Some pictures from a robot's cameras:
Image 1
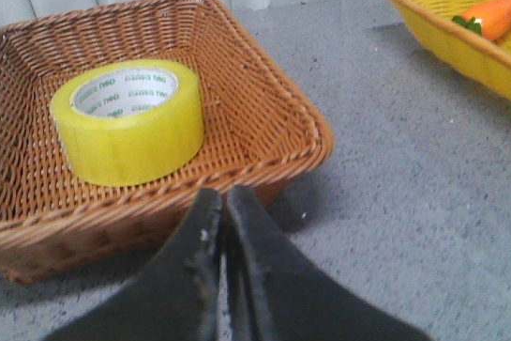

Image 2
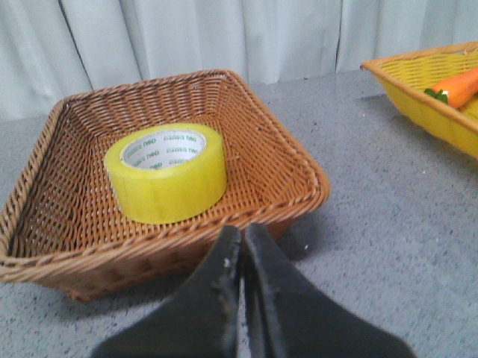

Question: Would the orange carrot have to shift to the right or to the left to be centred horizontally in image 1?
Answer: Left.

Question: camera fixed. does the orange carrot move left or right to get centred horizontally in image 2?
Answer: Left.

